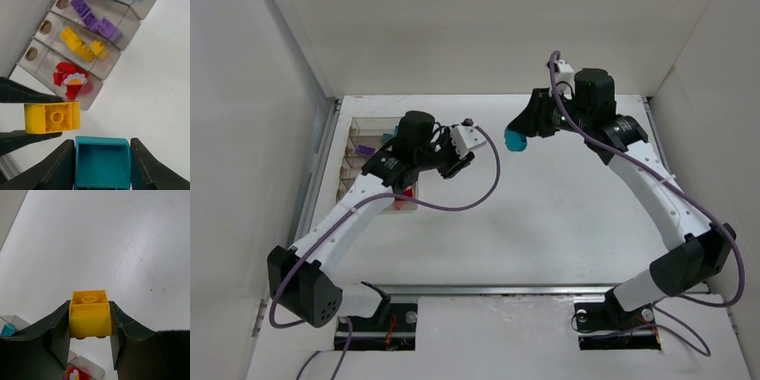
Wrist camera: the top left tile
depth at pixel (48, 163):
10.2 cm.
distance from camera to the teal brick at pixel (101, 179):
13.5 cm.
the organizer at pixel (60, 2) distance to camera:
65.7 cm.
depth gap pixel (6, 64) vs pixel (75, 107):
55.4 cm.
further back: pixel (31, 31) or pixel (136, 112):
Pixel (31, 31).
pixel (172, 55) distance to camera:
48.4 cm.
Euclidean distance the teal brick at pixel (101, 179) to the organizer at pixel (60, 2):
60.1 cm.
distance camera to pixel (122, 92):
52.4 cm.
